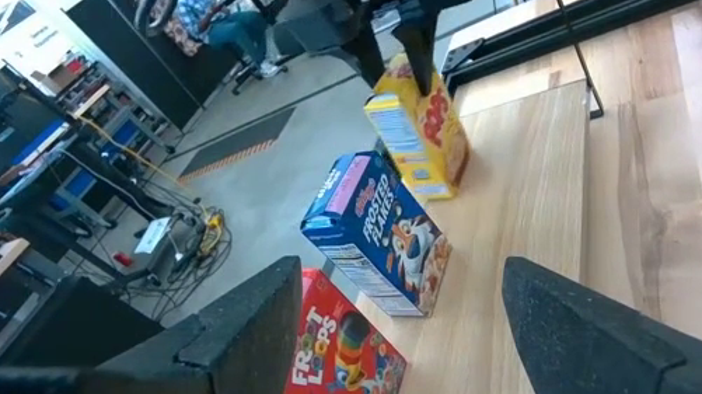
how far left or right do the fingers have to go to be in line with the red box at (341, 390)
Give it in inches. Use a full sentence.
The arm's lateral step to align the jaws with the red box at (341, 390) is 0.9 inches to the left.
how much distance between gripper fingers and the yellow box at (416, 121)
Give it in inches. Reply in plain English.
Straight-line range from the fingertips to the yellow box at (416, 121): 11.8 inches.
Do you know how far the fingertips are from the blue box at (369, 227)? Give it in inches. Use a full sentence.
From the fingertips, the distance to the blue box at (369, 227) comes to 8.3 inches.
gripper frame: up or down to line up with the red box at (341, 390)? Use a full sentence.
In the gripper frame, pointing straight at the red box at (341, 390) requires the gripper to move down.
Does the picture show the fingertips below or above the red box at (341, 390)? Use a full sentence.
In the picture, the fingertips are above the red box at (341, 390).
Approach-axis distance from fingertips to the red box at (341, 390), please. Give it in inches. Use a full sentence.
The axial distance from the jaws to the red box at (341, 390) is 4.9 inches.
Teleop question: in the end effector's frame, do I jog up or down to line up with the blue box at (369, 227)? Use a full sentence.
For pointing at the blue box at (369, 227), the required vertical shift in the gripper's own frame is down.
